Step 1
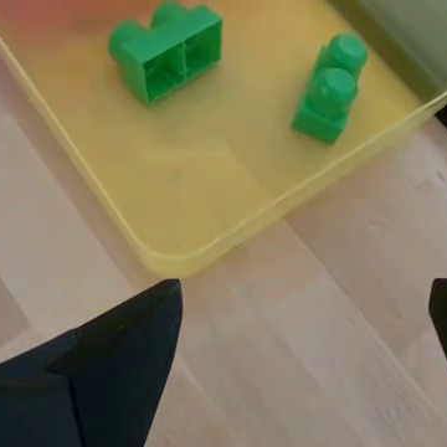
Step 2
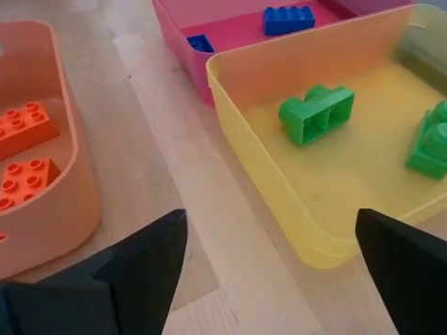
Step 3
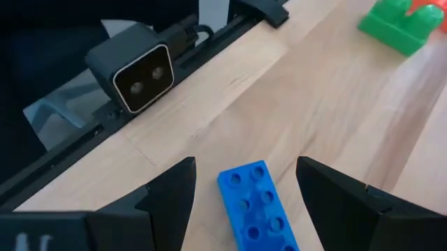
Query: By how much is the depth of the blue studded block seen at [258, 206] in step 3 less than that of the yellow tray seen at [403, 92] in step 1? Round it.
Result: 7 in.
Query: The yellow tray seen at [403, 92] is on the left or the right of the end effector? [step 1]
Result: Right.
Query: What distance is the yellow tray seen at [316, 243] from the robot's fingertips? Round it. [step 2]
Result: About 3 in.
